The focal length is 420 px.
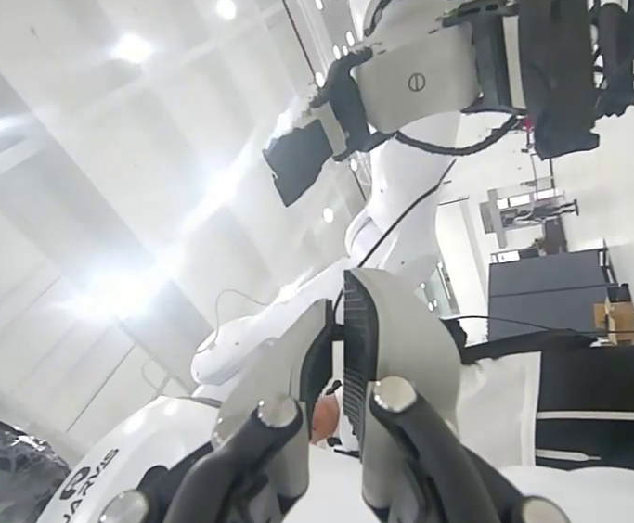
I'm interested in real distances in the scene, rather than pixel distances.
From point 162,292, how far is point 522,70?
531.6 centimetres

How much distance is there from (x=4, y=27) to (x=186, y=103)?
1.740 m

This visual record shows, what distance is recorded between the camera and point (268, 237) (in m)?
6.037

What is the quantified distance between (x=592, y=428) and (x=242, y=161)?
563.9cm

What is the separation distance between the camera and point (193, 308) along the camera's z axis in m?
5.159

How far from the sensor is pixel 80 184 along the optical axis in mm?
4427

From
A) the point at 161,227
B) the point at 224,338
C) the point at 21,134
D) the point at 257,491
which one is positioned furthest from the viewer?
the point at 161,227

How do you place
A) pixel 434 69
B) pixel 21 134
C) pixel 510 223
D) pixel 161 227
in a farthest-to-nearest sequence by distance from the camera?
pixel 510 223, pixel 161 227, pixel 21 134, pixel 434 69

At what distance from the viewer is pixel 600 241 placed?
15.008ft

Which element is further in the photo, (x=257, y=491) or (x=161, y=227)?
(x=161, y=227)

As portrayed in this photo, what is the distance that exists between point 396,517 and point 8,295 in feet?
15.984

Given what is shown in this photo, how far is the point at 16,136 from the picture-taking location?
4.184 metres

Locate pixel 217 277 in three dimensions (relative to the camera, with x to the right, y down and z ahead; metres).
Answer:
(-1.273, 0.248, 5.442)

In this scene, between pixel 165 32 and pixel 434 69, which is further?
pixel 165 32

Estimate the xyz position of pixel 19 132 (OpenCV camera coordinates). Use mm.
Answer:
(-2820, -1197, 4186)

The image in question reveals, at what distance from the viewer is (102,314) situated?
4.616 m

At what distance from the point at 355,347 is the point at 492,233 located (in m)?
6.087

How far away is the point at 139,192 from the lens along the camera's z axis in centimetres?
477.9

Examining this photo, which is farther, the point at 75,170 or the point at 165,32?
the point at 165,32

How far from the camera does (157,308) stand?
200.64 inches

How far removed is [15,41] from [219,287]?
121.62 inches

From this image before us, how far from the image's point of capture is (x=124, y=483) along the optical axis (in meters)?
0.372

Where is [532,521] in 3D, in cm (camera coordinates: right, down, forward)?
(3.5, 4.3, 6.2)
